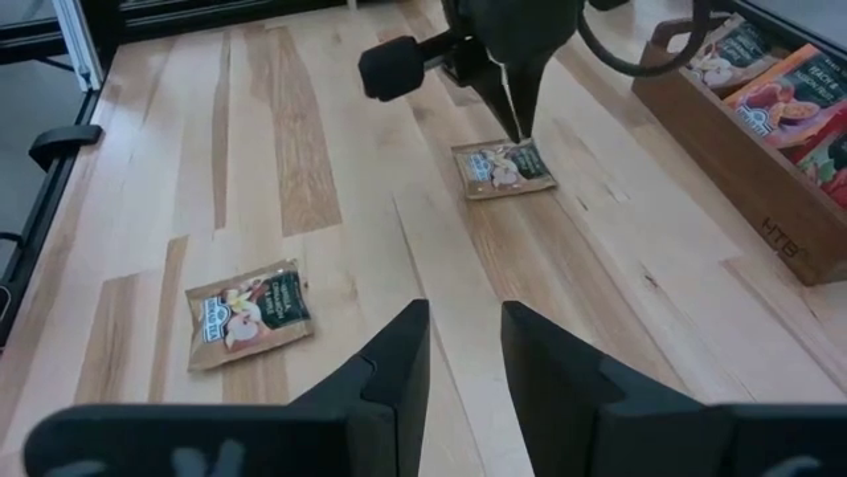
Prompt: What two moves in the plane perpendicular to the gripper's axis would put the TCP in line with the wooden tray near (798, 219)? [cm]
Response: 23.0 centimeters right, 2.7 centimeters down.

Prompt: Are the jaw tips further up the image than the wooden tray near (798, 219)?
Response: No.

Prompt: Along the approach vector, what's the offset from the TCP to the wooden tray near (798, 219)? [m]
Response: Around 0.167 meters.

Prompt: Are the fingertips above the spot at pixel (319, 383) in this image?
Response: Yes.

